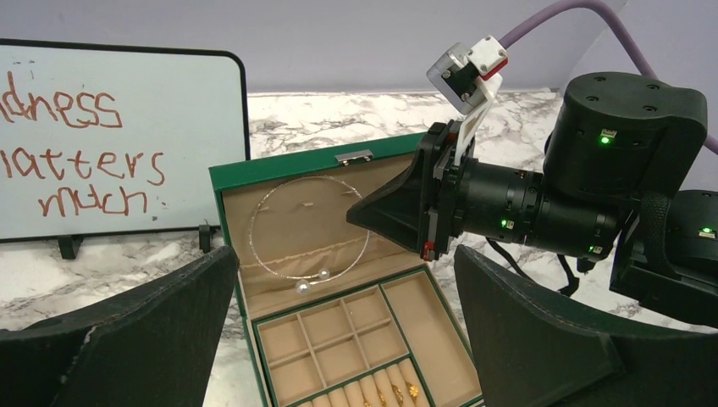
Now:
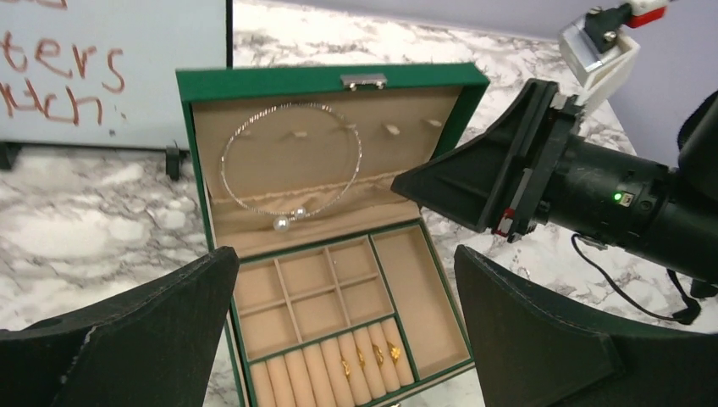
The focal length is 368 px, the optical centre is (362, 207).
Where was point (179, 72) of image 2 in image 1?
[211, 168]
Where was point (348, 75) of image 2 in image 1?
[341, 154]
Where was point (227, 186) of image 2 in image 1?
[255, 253]
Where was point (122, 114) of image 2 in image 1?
[162, 202]
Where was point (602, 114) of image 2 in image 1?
hidden
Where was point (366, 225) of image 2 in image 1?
[376, 275]
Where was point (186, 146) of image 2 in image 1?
[217, 223]
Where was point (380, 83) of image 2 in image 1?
[367, 157]
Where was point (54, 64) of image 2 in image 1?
[111, 170]
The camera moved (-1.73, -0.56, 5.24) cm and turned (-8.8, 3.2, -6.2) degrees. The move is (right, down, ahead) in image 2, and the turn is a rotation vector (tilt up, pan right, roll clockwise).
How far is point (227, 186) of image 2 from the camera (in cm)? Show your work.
Same point in image 1: (255, 253)
Lens distortion: small
Corrected for the turn = (255, 253) rotated by (8.8, -3.2, 6.2) degrees = (232, 184)
Disparity in x = 232 - 227 = 5 px, too small to triangulate
Depth by eye ≈ 28.5 cm
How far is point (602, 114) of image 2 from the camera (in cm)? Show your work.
Same point in image 1: hidden, so can't triangulate
Depth by eye ≈ 72.8 cm
